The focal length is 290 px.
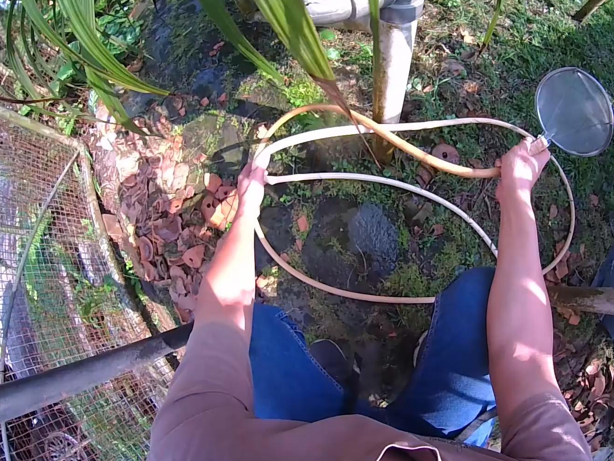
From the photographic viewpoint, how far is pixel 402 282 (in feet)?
2.34

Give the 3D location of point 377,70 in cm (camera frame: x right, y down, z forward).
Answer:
(10.2, -25.6, 39.1)

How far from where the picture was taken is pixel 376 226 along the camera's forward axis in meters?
0.74

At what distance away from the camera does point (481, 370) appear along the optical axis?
1.065 ft

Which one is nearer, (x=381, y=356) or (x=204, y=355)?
(x=204, y=355)

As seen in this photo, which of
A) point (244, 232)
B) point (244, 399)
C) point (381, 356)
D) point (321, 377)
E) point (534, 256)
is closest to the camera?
point (244, 399)

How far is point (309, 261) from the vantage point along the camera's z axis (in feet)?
2.53

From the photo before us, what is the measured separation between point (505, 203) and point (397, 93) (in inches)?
10.53

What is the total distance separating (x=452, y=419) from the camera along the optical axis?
1.114 ft

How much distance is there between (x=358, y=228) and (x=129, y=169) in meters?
0.88

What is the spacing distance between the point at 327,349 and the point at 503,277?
53.6cm

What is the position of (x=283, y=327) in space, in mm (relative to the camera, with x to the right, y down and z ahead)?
(-45, 169, 481)

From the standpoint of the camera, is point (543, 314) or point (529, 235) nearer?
point (543, 314)

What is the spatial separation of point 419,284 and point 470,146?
0.45m

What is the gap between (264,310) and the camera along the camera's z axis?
0.51 metres

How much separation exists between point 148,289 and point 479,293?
3.346 feet

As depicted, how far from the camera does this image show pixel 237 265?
0.46 metres

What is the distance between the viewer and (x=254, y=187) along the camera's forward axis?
1.926 feet

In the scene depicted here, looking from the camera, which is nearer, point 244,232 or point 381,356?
point 244,232

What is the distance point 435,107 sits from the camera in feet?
2.51

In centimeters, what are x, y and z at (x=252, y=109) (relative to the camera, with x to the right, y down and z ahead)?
(-18.9, -39.0, 85.9)

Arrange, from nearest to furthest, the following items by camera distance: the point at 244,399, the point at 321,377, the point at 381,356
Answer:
the point at 244,399 → the point at 321,377 → the point at 381,356

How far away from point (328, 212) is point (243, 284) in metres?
0.39
